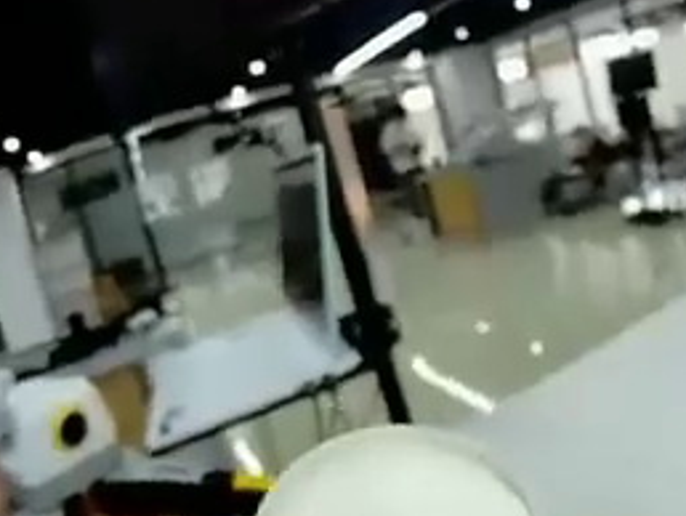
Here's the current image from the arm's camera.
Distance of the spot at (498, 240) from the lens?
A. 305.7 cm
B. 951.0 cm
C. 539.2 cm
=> C
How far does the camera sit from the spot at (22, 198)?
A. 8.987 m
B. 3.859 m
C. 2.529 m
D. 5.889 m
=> D
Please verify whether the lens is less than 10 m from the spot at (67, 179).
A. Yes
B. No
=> A
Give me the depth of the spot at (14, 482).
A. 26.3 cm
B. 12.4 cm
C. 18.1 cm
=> A
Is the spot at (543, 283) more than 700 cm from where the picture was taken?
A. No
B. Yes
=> A
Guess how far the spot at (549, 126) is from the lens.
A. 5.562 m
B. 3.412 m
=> A
